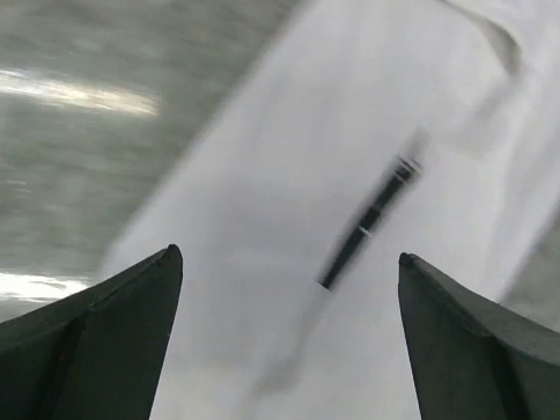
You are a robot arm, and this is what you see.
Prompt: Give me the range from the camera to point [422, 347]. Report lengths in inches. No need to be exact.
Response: That's 4 inches.

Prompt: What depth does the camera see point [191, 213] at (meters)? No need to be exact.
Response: 0.26 meters, roughly.

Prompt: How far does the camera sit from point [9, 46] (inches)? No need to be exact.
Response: The camera is 9 inches from point [9, 46].

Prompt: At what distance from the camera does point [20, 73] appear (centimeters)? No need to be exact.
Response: That's 23 centimeters.

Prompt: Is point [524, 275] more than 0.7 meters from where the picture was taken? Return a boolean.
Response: false

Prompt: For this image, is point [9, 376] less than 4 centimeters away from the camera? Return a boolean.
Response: false

